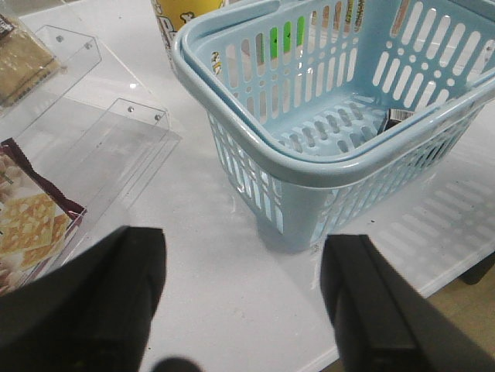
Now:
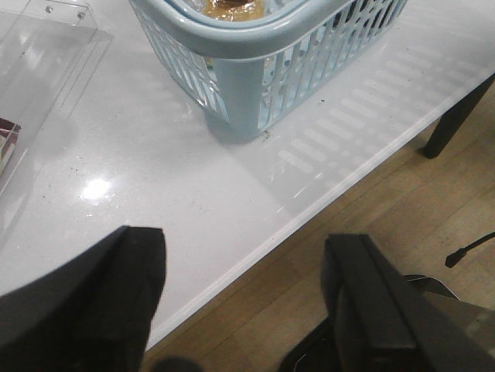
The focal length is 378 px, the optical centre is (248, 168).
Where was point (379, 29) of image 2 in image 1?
[431, 161]
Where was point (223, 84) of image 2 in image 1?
[287, 201]
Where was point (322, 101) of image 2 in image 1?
[372, 221]
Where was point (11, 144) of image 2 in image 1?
[76, 226]
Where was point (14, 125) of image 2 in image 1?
[83, 209]
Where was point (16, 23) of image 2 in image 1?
[99, 117]
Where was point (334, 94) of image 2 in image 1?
[384, 216]
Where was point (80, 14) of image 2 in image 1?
[156, 116]
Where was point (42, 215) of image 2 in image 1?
hidden
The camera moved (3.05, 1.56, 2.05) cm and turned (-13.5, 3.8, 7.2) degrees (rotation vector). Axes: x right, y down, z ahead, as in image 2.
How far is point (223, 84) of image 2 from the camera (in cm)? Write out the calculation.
Match in image 1: (287, 201)
Lens distortion: small
Corrected for the turn = (287, 201) rotated by (13.5, -3.8, -7.2) degrees = (260, 108)
Disparity in x = 260 - 223 = 37 px
Pixels from centre = 260 - 248 = 12 px
Depth = (focal length * move right - pixels from centre * move ahead) / disparity = (378 * 3.05 - 12 * 2.05) / 37 = (1152.9 - 24.6) / 37 = 1128.3 / 37 = 30.5 cm
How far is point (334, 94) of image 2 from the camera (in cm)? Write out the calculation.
Match in image 1: (384, 216)
Lens distortion: small
Corrected for the turn = (384, 216) rotated by (13.5, -3.8, -7.2) degrees = (356, 111)
Disparity in x = 356 - 334 = 22 px
Pixels from centre = 356 - 248 = 108 px
Depth = (focal length * move right - pixels from centre * move ahead) / disparity = (378 * 3.05 - 108 * 2.05) / 22 = (1152.9 - 221.4) / 22 = 931.5 / 22 = 42.3 cm
